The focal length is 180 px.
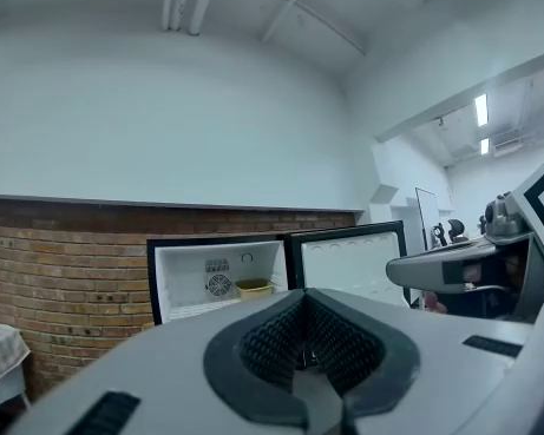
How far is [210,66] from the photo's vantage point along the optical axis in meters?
1.07

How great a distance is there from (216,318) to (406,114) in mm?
1999

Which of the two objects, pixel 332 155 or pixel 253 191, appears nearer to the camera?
pixel 253 191

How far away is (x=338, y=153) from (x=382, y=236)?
125.2cm

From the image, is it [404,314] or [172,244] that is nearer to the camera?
[404,314]

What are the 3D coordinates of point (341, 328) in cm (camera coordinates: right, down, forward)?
(3.1, 5.3, 7.3)

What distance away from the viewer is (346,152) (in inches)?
64.44

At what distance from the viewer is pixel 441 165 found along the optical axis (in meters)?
3.68

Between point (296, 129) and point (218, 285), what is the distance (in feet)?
4.21

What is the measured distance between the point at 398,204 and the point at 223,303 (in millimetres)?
2223

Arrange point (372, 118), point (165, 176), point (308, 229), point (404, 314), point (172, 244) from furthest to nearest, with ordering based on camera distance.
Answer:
point (372, 118)
point (308, 229)
point (165, 176)
point (172, 244)
point (404, 314)

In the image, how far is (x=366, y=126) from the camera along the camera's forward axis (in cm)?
161.7

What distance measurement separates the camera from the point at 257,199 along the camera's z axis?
1.12m

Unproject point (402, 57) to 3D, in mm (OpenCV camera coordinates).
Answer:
(1299, -1672, 1115)

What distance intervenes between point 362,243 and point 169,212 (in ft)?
3.22

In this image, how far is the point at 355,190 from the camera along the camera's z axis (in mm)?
1600

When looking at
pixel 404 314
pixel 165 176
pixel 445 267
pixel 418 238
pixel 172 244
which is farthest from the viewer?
pixel 418 238

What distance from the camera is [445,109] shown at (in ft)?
3.21

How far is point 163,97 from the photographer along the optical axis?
89.8 centimetres

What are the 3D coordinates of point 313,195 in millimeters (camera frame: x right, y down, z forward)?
(316, -173, 1335)

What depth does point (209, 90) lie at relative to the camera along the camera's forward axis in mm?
1049

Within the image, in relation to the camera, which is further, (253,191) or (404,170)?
(404,170)

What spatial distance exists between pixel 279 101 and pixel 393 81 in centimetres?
125.9
